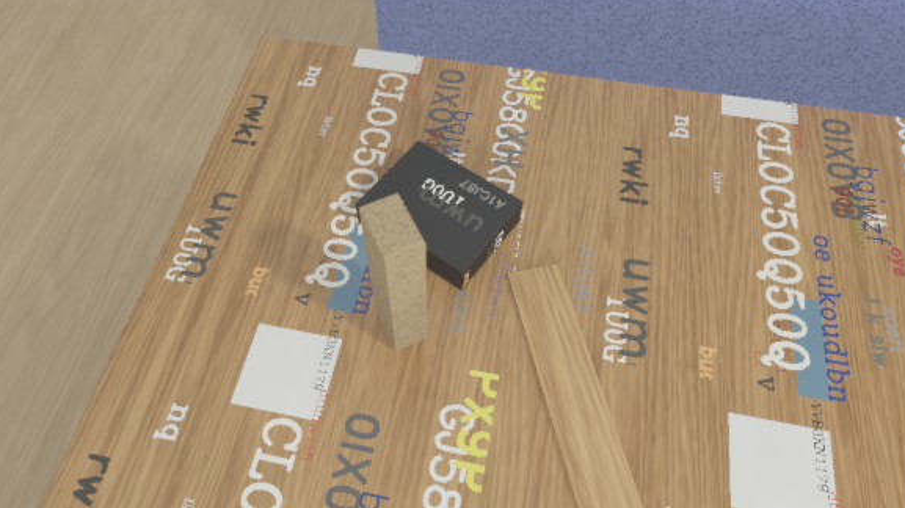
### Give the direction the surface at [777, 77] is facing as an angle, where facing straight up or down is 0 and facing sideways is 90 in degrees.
90

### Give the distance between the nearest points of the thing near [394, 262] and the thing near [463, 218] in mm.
23

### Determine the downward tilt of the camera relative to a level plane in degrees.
59

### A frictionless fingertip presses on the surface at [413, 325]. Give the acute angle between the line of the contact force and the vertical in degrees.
90

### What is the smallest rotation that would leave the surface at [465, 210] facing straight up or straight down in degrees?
0

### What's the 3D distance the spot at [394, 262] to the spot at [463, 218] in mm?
117

